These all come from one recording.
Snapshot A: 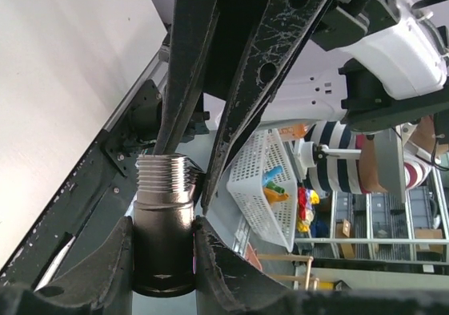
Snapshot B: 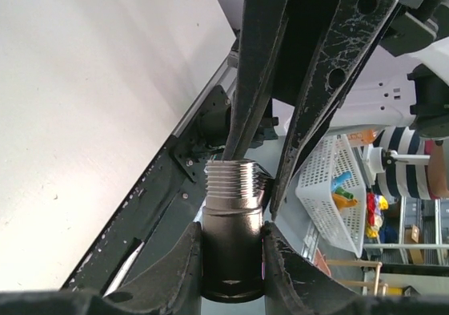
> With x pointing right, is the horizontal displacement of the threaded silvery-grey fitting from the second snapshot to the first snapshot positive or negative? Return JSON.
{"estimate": "negative"}
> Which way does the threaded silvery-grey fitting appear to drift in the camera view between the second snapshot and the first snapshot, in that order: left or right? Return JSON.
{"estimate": "left"}
